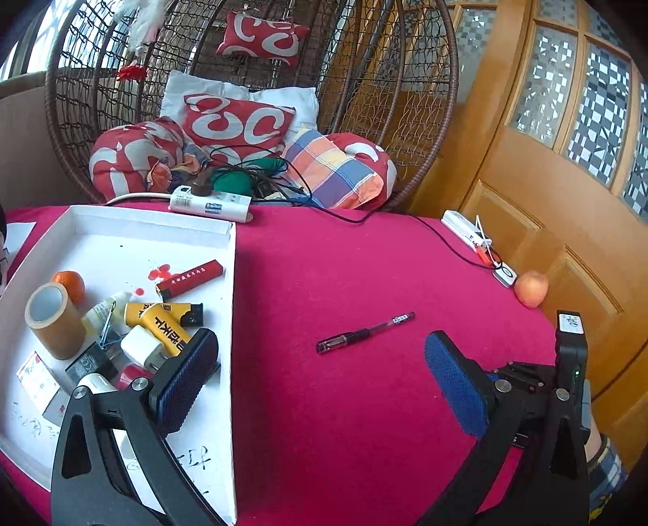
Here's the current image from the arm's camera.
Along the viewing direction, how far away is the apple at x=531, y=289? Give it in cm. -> 40.1cm.
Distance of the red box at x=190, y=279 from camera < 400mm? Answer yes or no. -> Yes.
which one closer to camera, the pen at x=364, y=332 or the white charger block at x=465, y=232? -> The pen.
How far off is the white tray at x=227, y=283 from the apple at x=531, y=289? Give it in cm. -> 58.0cm.
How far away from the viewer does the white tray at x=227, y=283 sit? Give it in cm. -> 22.4cm.
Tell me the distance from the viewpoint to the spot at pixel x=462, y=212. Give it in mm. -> 666mm.
